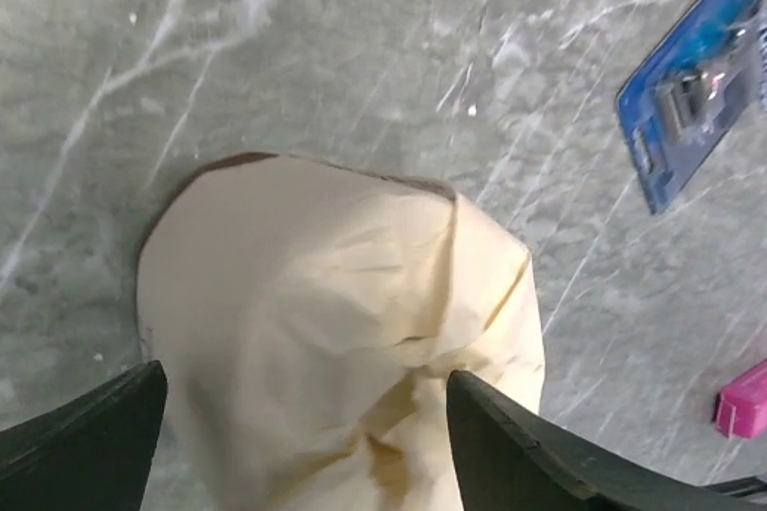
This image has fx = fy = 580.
**What's the camera's distance to the blue packet?**
About 35.2 centimeters

**What lateral offset do the fingertips have to make up to be aligned with the blue packet?**
24.3 centimeters right

